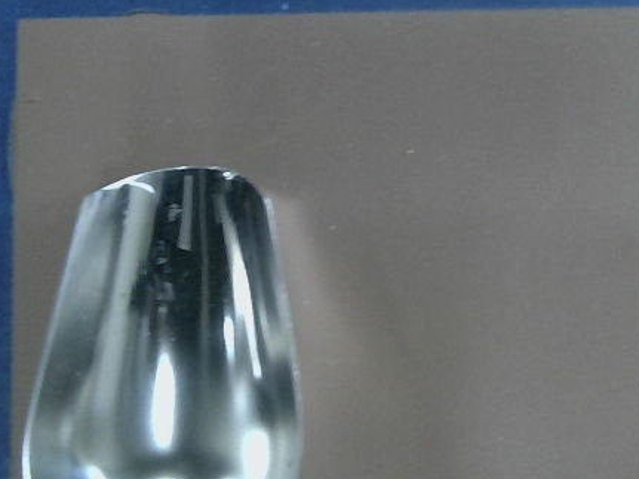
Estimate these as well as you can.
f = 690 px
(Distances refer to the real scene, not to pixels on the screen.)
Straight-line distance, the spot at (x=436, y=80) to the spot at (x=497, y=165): 0.04 m.
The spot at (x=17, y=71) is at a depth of 0.28 m.
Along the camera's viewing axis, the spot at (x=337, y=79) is 0.26 m out.
